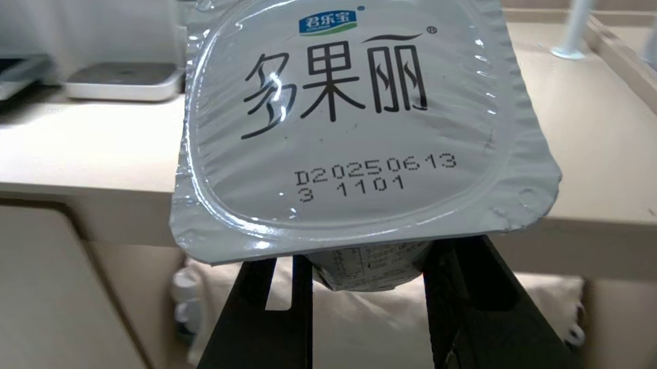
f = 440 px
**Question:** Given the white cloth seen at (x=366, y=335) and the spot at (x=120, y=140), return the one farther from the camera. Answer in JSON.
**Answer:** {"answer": "white cloth seen at (x=366, y=335)"}

